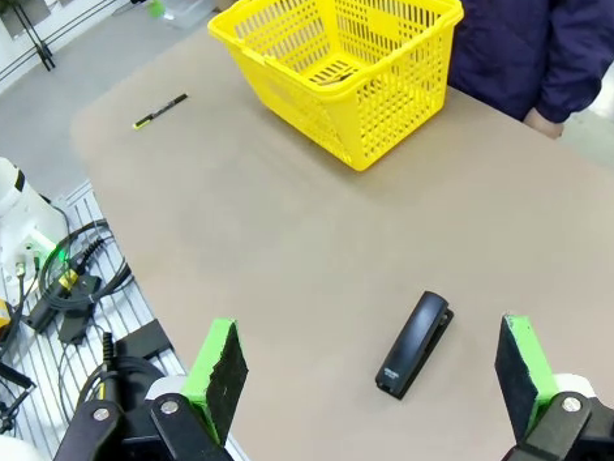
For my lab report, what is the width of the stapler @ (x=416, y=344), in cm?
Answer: 3.8cm
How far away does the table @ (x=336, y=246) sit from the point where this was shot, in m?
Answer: 0.628m
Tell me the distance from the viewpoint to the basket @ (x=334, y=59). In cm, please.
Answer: 90.1cm
